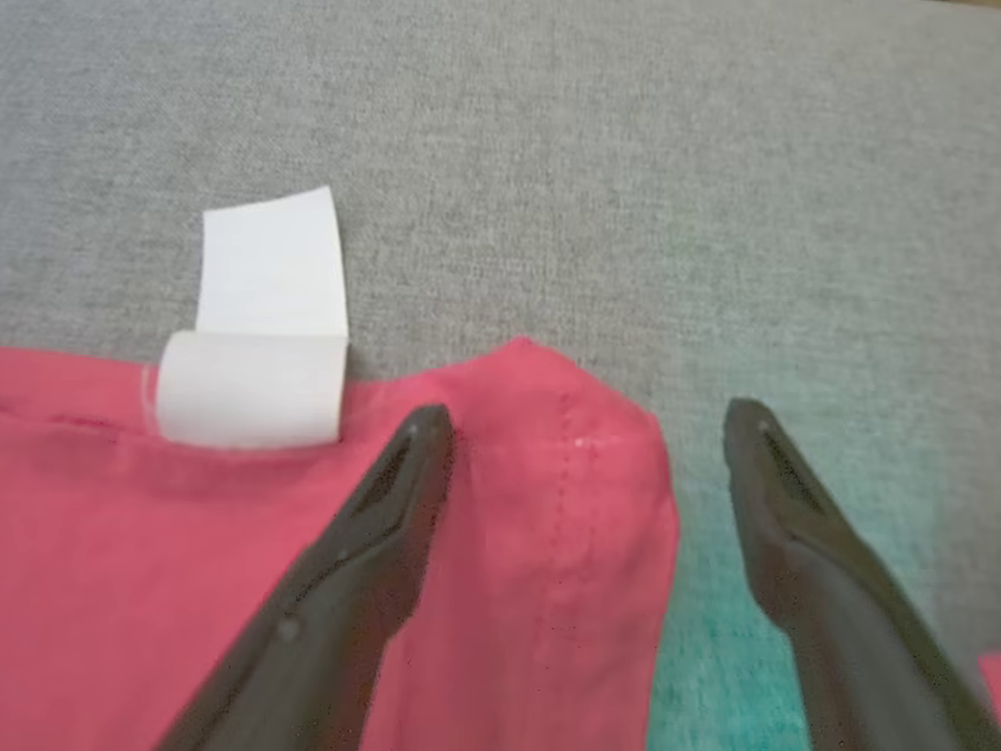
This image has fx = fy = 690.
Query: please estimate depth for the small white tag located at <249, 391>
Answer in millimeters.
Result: Approx. 107 millimeters
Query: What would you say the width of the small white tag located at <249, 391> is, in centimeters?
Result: Approx. 2.7 centimeters
